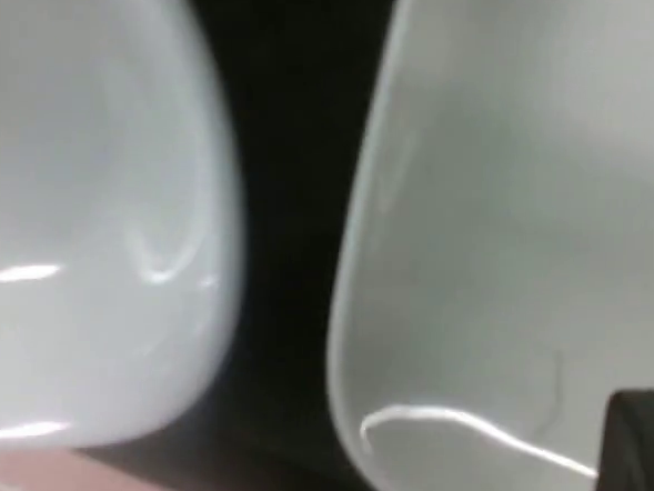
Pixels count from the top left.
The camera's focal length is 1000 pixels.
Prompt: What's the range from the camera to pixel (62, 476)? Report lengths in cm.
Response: 25.5 cm

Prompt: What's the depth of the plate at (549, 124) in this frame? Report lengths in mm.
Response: 167 mm

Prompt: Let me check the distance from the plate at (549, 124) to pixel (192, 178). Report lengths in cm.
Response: 6.3 cm

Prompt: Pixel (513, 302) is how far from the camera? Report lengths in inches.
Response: 7.3 in

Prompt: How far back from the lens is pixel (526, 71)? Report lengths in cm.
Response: 16.2 cm

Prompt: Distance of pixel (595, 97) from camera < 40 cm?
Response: yep

